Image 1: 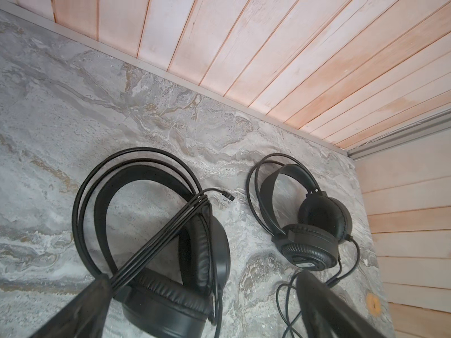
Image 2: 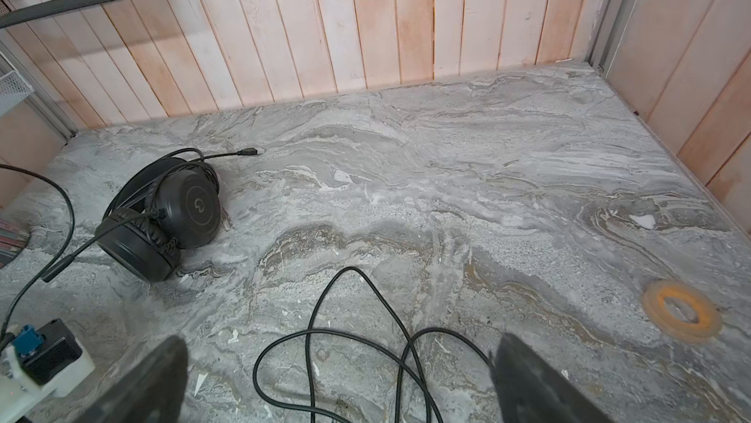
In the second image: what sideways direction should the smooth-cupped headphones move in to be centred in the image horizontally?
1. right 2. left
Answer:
1.
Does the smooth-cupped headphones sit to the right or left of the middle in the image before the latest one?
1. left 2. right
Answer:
2.
